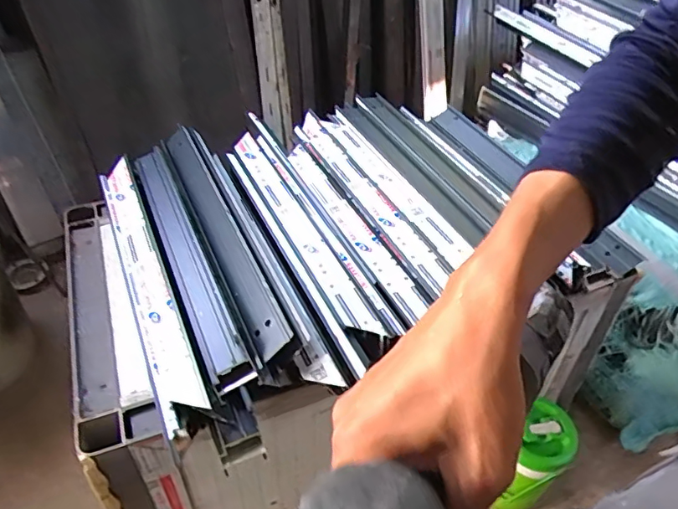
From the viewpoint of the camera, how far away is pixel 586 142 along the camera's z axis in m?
0.296

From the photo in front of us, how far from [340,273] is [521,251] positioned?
548 mm

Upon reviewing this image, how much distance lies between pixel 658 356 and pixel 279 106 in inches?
42.05

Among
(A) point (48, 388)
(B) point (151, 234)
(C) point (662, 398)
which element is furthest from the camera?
(A) point (48, 388)

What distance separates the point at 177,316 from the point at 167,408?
12.4 centimetres

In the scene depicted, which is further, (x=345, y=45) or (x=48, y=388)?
(x=345, y=45)

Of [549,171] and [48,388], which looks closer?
[549,171]

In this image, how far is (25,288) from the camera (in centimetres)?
132.6

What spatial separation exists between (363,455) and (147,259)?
625mm

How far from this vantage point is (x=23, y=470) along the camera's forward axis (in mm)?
1091

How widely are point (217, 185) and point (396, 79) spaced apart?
0.866 meters

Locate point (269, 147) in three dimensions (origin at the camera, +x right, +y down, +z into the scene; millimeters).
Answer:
(-137, -209, 1037)

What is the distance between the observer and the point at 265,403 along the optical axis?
705mm

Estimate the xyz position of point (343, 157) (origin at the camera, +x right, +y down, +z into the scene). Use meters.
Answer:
(0.009, -0.181, 0.989)

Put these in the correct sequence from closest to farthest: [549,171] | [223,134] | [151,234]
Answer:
[549,171]
[151,234]
[223,134]

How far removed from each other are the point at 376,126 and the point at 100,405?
0.717 m

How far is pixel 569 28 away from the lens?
1.535 m

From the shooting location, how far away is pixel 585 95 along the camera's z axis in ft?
1.108

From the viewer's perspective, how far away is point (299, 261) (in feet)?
2.649

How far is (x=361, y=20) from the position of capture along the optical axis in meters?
1.488

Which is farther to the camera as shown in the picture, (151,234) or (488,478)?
(151,234)

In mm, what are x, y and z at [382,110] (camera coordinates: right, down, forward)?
(91, -304, 1121)

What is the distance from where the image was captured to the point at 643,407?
3.661 feet
